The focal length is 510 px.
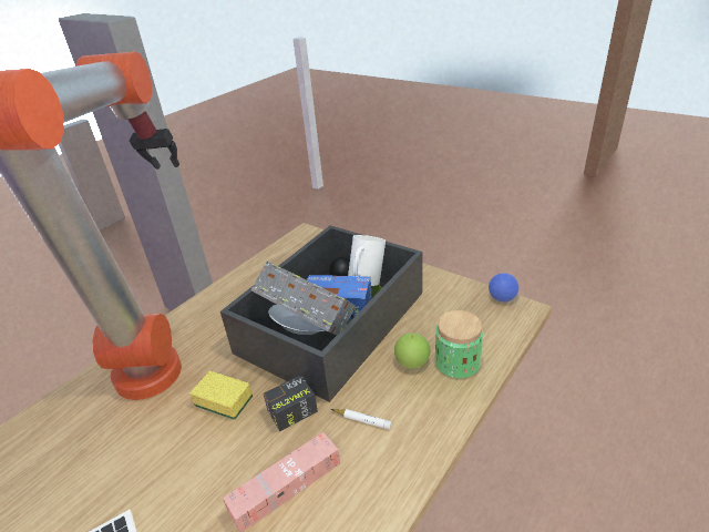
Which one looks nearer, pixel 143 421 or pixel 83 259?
pixel 83 259

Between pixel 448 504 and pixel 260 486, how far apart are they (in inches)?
43.96

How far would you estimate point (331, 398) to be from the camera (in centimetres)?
96.8

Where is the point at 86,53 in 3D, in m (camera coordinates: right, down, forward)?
(-0.998, -0.791, 1.889)

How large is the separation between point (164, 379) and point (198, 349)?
11.9 cm

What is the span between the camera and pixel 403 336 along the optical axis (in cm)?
100.9

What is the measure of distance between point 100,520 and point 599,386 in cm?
187.9

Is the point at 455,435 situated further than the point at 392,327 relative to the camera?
No

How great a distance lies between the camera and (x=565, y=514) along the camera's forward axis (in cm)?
164.2

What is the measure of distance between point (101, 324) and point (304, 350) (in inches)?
14.41

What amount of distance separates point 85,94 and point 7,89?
22.7 cm

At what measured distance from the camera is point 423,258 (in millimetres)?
2887

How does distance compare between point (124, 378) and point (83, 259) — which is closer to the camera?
point (83, 259)

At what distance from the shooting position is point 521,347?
1.046m

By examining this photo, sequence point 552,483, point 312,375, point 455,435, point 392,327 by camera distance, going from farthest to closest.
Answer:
point 552,483
point 392,327
point 312,375
point 455,435

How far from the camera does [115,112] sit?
1.083 m

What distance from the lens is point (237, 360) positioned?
1.074m

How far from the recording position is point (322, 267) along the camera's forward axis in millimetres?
1279

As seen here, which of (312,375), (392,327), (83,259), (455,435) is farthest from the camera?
(392,327)

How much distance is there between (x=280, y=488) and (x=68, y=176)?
568mm

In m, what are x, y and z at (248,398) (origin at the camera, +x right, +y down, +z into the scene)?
(-0.205, 0.256, 0.980)

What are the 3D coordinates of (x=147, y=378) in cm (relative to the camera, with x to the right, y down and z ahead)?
(-40.9, 22.3, 100.3)

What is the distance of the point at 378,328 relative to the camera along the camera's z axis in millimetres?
1059
